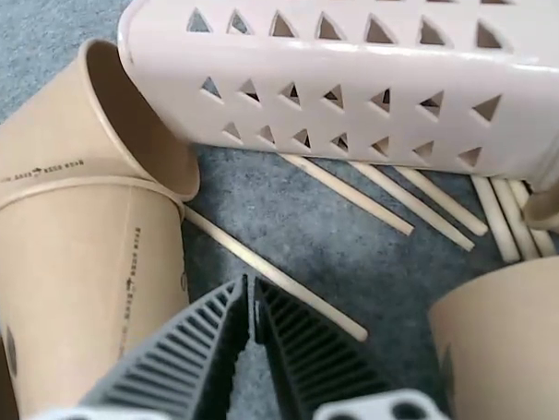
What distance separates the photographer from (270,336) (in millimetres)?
107

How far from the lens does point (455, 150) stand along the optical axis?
155mm

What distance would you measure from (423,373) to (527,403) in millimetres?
62

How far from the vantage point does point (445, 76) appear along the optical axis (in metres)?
0.128

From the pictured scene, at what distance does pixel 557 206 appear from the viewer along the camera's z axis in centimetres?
14.5

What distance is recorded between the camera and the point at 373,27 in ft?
0.442

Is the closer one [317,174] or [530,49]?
[530,49]

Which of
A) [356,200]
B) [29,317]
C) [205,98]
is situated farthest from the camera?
[356,200]

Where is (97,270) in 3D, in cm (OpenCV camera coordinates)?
(-5.8, 1.9, 13.3)

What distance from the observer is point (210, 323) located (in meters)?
0.105

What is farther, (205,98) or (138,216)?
(205,98)

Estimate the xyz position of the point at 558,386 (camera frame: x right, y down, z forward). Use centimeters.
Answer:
(6.3, 3.9, 9.2)

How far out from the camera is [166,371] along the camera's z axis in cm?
8.8

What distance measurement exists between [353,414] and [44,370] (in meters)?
0.096

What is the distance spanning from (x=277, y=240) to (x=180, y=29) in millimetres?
94

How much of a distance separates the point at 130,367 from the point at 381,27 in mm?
120

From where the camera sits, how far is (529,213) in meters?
0.161

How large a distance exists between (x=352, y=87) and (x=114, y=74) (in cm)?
10.9

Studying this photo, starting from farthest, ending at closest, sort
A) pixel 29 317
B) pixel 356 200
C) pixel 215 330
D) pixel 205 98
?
pixel 356 200 → pixel 205 98 → pixel 29 317 → pixel 215 330

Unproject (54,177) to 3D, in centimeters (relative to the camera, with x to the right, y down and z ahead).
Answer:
(-7.6, -1.1, 14.2)

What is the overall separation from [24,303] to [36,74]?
0.210 metres

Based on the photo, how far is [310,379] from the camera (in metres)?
0.086

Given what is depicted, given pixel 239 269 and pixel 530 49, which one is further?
pixel 239 269
